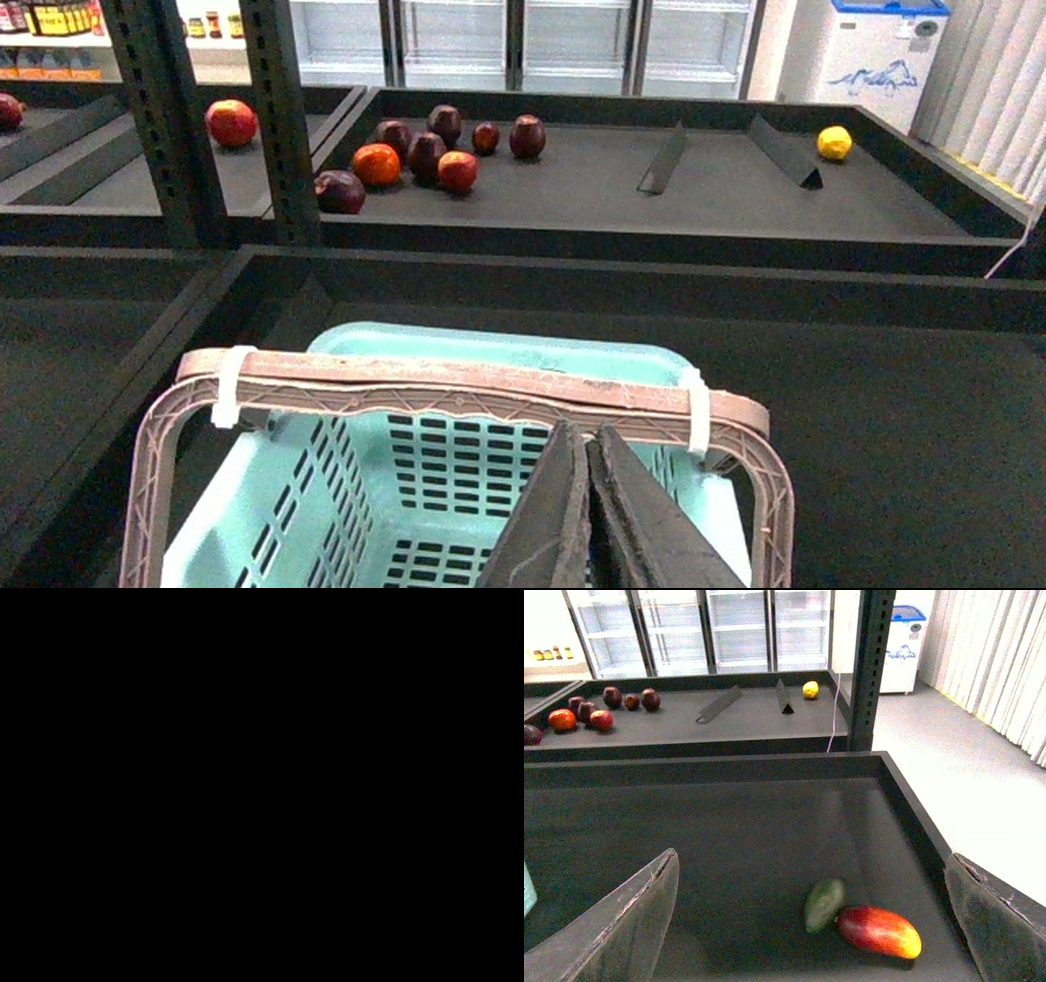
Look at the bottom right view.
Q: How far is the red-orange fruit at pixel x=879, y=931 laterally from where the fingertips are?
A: 125 mm to the right
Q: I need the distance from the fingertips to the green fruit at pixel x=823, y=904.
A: 426 mm
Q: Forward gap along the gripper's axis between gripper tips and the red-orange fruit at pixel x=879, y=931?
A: 219 mm
